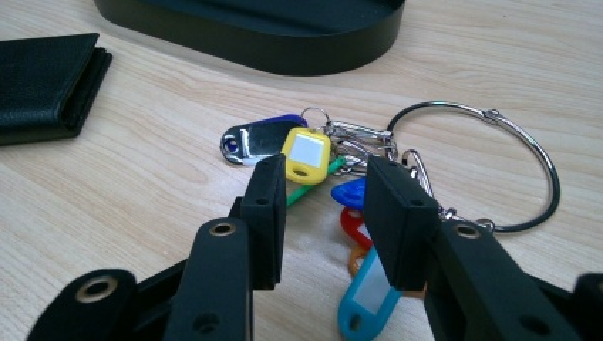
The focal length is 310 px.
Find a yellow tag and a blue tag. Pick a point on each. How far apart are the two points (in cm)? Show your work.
Yellow tag: at (306, 147), depth ≈ 14.4 cm
Blue tag: at (371, 297), depth ≈ 11.2 cm
Gap across the image ≈ 6.2 cm
Depth gap = 14.4 - 11.2 = 3.2 cm
Total distance = sqrt(gap across the image^2 + depth gap^2) = sqrt(6.2^2 + 3.2^2) = 7.0 cm
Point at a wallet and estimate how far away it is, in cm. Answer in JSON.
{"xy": [53, 67], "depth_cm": 19.5}
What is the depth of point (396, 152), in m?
0.162
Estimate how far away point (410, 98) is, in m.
0.198
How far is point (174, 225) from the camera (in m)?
0.147
